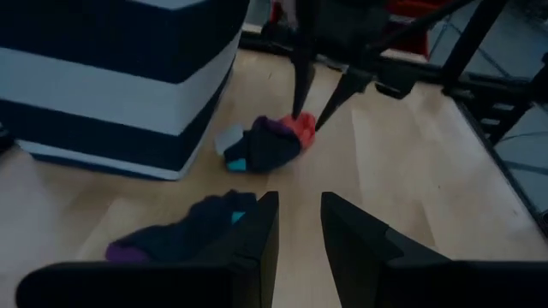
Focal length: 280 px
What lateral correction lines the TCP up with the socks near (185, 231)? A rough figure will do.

My estimate is 10 cm left.

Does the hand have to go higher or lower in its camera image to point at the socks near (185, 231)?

Down, in the camera frame.

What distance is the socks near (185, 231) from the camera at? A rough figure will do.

The camera is 28 cm from the socks near (185, 231).

